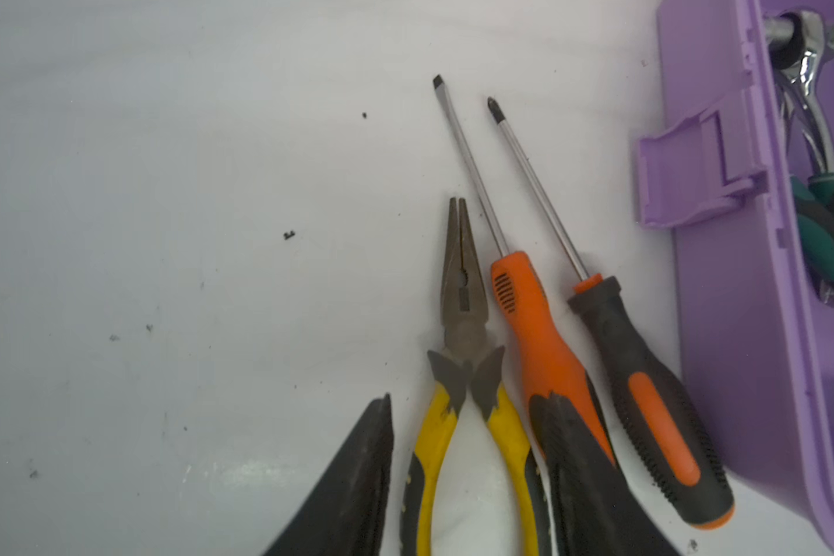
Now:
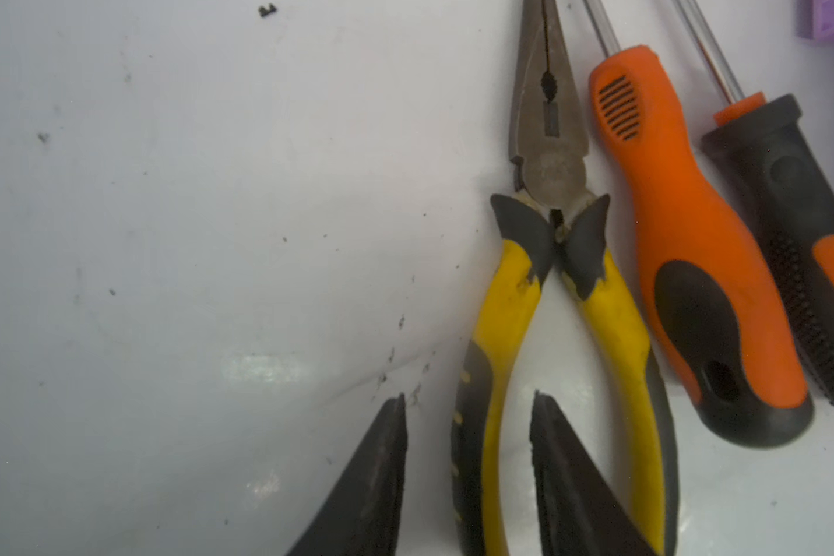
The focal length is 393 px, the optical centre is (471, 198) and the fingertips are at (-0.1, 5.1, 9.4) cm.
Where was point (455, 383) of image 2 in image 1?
[402, 485]
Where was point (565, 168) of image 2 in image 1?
[473, 331]
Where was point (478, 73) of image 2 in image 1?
[421, 265]
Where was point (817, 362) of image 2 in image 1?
[642, 459]
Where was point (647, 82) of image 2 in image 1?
[520, 277]
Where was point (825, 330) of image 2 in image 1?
[640, 436]
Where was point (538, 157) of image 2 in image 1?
[455, 325]
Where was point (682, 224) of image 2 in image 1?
[543, 368]
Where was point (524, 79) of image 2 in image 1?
[447, 274]
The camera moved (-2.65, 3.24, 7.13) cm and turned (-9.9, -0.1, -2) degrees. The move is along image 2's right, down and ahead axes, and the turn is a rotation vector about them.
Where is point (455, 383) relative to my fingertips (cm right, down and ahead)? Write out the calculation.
Same point in image 1: (402, 485)
Lens distortion: small
Without the rotation = (402, 485) rotated by (9.9, 0.1, 2) degrees = (402, 389)
Shift in x = 402 − 455 = -53 px
Pixels from centre = 402 − 471 = -69 px
Depth = (focal length × move right − pixels from centre × move ahead) / shift = (393 × (-2.65) − (-69) × 7.13) / (-53) = (-1041.45 − (-491.97)) / (-53) = -549.48 / (-53) = 10.4 cm
Right of the camera ≈ -0.4 cm
Down from the camera ≈ 4.6 cm
From the fingertips = (right, down, depth) − fingertips = (-0.4, 4.6, 10.4) − (-0.1, 5.1, 9.4) = (-0.3, -0.5, 1.0) cm
Would the fingertips close on that exact spot? maybe
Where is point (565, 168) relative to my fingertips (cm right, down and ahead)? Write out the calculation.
Same point in image 1: (473, 331)
Lens distortion: small
Without the rotation = (473, 331) rotated by (9.9, 0.1, 2) degrees = (470, 259)
Shift in x = 470 − 565 = -95 px
Pixels from centre = 470 − 471 = -1 px
Depth = (focal length × move right − pixels from centre × move ahead) / shift = (393 × (-2.65) − (-1) × 7.13) / (-95) = (-1041.45 − (-7.13)) / (-95) = -1034.32 / (-95) = 10.9 cm
Right of the camera = (x − centre x) × depth / focal length = (565 − 471) × 10.9 / 393 = 2.6 cm
Down from the camera = (y − centre y) × depth / focal length = (168 − 198) × 10.9 / 393 = -0.8 cm
From the fingertips = (right, down, depth) − fingertips = (2.6, -0.8, 10.9) − (-0.1, 5.1, 9.4) = (2.7, -5.9, 1.5) cm
Would the fingertips close on that exact spot? no
